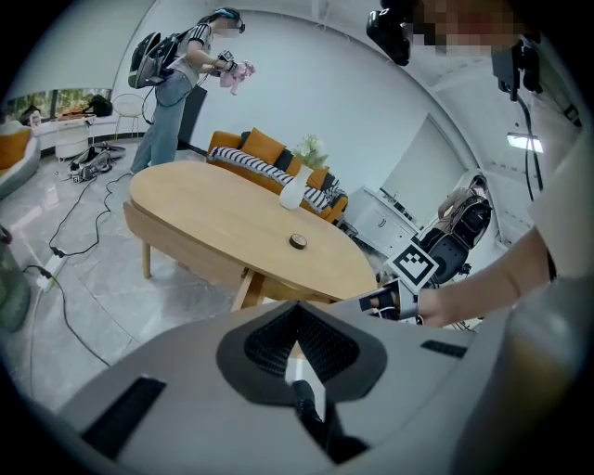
Am I right that the point at <392, 210> is closer to the camera than the point at <383, 175>, or not? Format: JSON Answer: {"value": true}
What depth does the camera see the point at <317, 192> at in m? Format: JSON Answer: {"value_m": 1.70}
From where this photo was taken, how far away is the point at <264, 147> in m? Format: JSON Answer: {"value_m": 1.62}
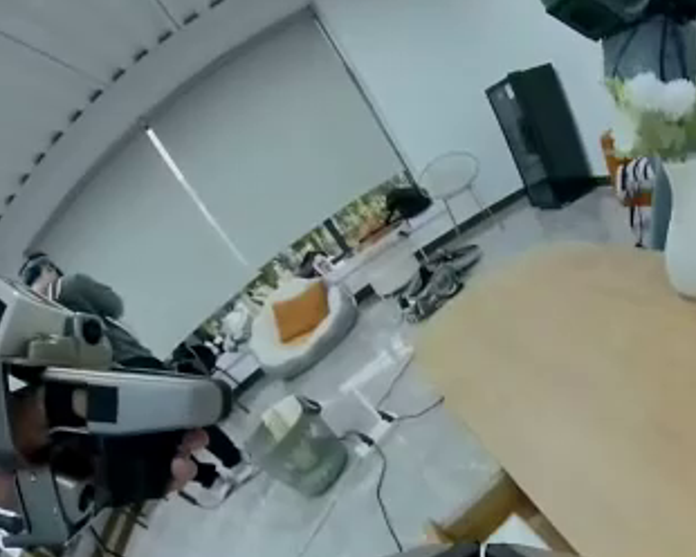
Am I right that the point at <562, 515> is closer to the camera than the point at <524, 153>, or not? Format: JSON Answer: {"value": true}
What depth does the camera see the point at <182, 205> at in m? Format: JSON Answer: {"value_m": 3.19}
From where this photo was taken, how far away is the point at <257, 254> in m? Format: JSON Answer: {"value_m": 3.32}
